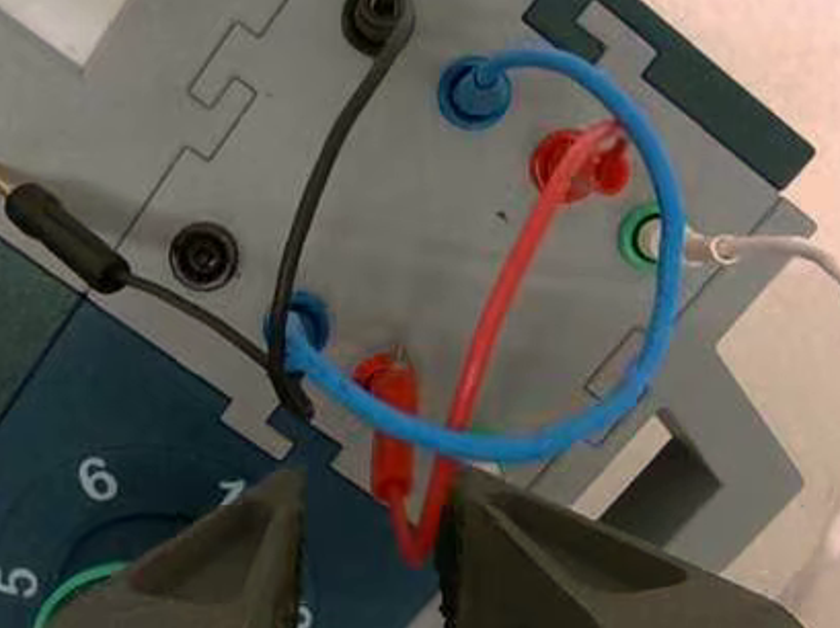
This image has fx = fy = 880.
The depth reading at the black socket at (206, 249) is 18 cm.
